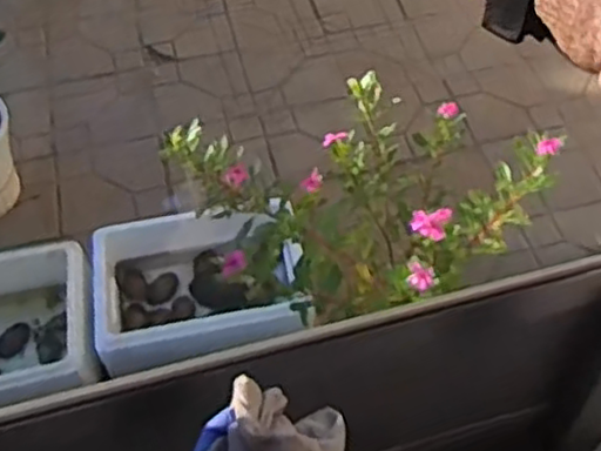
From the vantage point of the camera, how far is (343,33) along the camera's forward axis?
2053 millimetres

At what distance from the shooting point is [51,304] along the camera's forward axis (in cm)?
157.4

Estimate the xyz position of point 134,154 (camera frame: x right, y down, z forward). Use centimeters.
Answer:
(-38.1, -16.6, 186.4)

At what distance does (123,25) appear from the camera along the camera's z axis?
2.08 metres

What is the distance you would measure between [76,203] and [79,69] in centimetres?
40.8

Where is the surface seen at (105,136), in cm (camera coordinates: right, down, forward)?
(-45.5, -21.0, 189.0)

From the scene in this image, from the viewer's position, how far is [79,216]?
1.75m

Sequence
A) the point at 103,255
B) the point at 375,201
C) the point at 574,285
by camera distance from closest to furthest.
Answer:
the point at 574,285
the point at 375,201
the point at 103,255

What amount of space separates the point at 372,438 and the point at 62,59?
1.35m

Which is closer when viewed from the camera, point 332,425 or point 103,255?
point 332,425

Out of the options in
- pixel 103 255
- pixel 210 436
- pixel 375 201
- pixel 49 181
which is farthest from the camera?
pixel 49 181

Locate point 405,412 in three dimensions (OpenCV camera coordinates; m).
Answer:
(0.140, 0.244, 1.072)

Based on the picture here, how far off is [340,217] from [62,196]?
72.9 centimetres

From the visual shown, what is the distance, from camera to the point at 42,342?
1.57 metres

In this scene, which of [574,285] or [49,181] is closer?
[574,285]

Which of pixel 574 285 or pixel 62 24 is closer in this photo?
pixel 574 285

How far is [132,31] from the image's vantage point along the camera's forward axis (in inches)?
81.64

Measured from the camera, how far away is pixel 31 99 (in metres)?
1.92

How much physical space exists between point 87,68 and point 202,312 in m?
0.78

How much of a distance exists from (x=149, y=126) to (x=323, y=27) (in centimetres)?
53.1

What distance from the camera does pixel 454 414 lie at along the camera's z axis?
107.5cm

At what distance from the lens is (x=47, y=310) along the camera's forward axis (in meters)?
1.57

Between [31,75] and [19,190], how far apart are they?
13.73 inches
